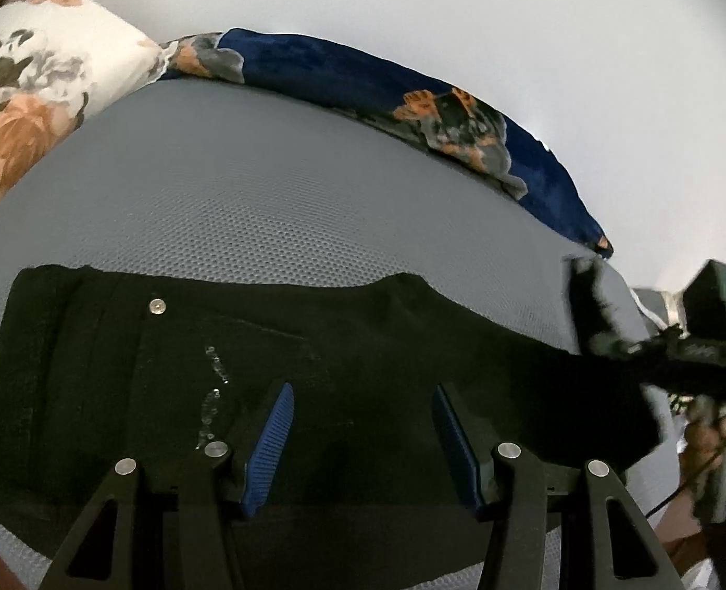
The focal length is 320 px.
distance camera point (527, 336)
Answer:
Around 32.2 centimeters
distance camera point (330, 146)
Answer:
Around 39.5 centimeters
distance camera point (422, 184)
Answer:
Around 43.3 centimeters
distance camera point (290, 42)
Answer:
Around 38.1 centimeters
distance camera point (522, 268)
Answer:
Around 42.2 centimeters
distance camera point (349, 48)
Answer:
Around 39.6 centimeters
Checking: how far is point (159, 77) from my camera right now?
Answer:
Around 36.2 centimeters
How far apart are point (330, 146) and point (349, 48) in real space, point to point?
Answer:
Around 19.2 centimeters
